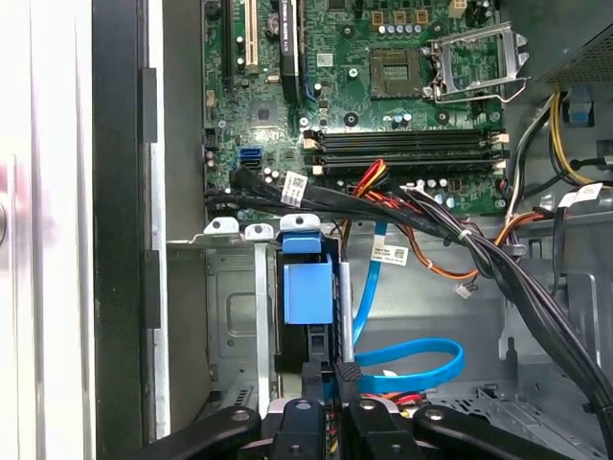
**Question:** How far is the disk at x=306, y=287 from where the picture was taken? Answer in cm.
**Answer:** Approx. 16.5 cm.

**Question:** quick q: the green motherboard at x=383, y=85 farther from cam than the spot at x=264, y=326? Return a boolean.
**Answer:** True

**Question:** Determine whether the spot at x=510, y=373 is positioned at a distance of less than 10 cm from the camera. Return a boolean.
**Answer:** False

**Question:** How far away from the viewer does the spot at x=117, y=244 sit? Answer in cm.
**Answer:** Approx. 14.9 cm.

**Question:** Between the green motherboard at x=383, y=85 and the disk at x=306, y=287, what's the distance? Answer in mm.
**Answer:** Approx. 214 mm.

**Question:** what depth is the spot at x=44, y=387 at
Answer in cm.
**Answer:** Approx. 32.1 cm.

